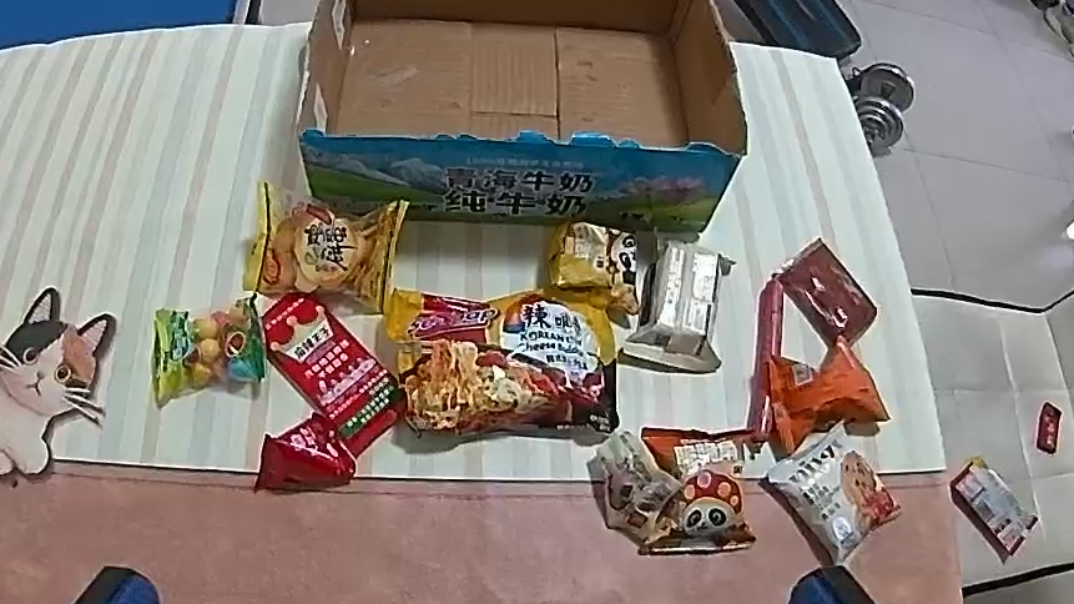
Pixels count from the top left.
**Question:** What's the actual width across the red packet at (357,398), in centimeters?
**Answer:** The estimated width of the red packet at (357,398) is 5.9 centimetres.

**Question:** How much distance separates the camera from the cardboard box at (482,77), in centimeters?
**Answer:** The image puts the cardboard box at (482,77) at a depth of 71.1 centimetres.

